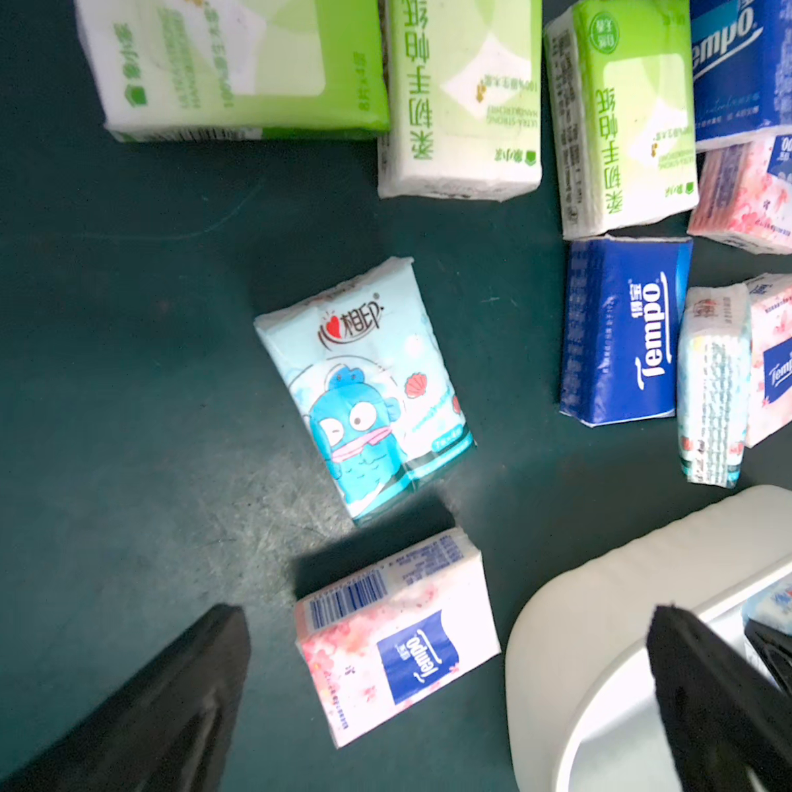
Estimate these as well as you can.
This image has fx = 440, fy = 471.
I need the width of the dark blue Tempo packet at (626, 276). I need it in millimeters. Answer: 48 millimeters or so.
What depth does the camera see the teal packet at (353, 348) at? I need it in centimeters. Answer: The teal packet at (353, 348) sits about 13.7 centimeters away.
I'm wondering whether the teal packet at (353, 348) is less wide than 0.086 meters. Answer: yep
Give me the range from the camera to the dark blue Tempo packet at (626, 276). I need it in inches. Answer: About 6.9 inches.
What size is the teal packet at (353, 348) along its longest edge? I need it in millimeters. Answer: Roughly 69 millimeters at its longest.
